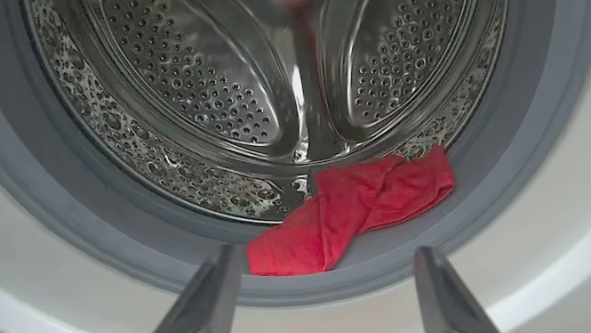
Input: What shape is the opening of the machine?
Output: The opening is round.
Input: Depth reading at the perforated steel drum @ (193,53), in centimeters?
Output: 52.1 centimeters.
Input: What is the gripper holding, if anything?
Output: The gripper is not holding anything.
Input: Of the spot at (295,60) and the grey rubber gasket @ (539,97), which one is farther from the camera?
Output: The spot at (295,60).
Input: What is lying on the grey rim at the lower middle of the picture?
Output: A red cloth
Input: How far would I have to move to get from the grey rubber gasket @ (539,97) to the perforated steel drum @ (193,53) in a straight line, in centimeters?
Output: 40.1 centimeters.
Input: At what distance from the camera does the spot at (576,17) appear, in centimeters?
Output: 19.3 centimeters.
